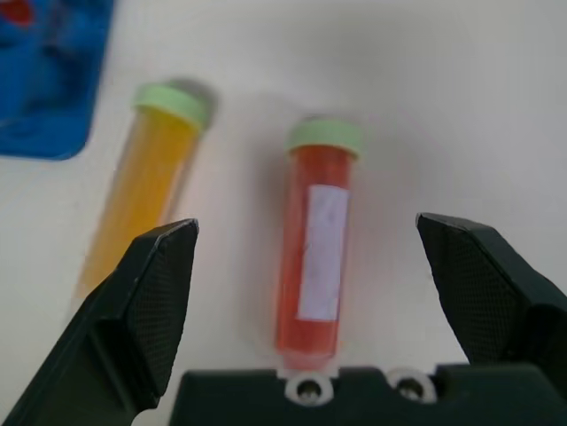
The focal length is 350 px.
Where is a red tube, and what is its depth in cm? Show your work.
Position in the image: (314, 253)
Opposite edges: (285, 241), (343, 248)
Apparent span = √((343 - 285)² + (248 - 241)²) = 58 px
Actual span ≈ 2.5 cm
Distance from the camera = focal length · actual span / apparent span = 350 · 2.5 / 58 = 15.1 cm
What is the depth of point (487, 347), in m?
0.071
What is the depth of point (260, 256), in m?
0.170
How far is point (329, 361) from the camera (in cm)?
16.0
